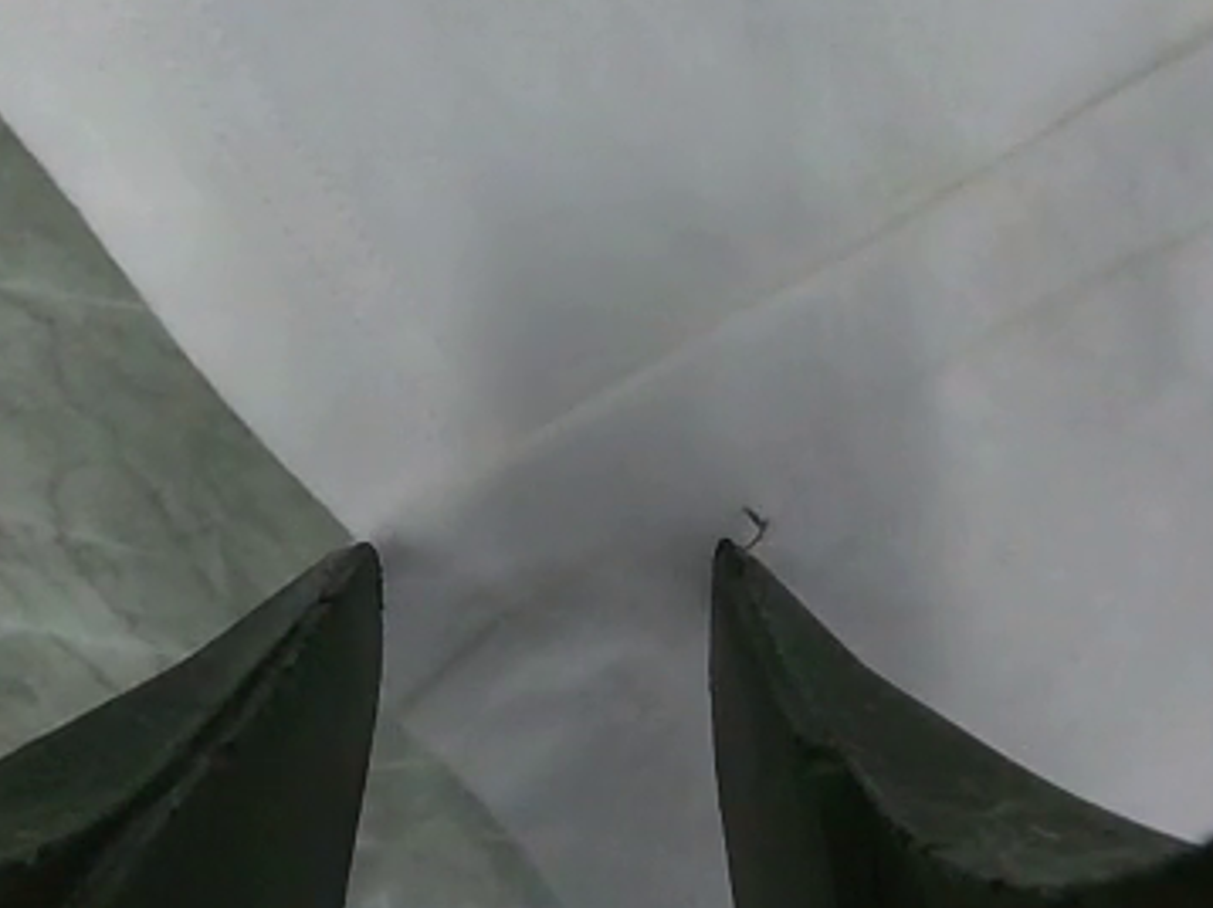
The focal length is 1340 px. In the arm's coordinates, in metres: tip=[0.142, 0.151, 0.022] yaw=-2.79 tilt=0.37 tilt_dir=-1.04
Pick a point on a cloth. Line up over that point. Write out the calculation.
Cloth: pixel (984, 99)
Spot straight below the gripper: (546, 534)
Gap right in the image ~ 0.045 m
Gap up in the image ~ 0.052 m
Image right, in the arm's axes = (cos(yaw), sin(yaw)) = (cos(-2.79), sin(-2.79)) = (-0.939, -0.344)
Image up, in the arm's axes = (-sin(yaw), cos(yaw)) = (0.344, -0.939)
Move = gap right * image right + gap up * image up = 0.045 * (-0.939, -0.344) + 0.052 * (0.344, -0.939) = (-0.024, -0.064) m
Goal = tip + move = (0.142, 0.151) + (-0.024, -0.064) = (0.118, 0.087) m
Distance to move = sqrt((-0.024)**2 + (-0.064)**2) = 0.068 m
Lined up before the move (within 0.02 m)? 0.068 >= 0.02, so no
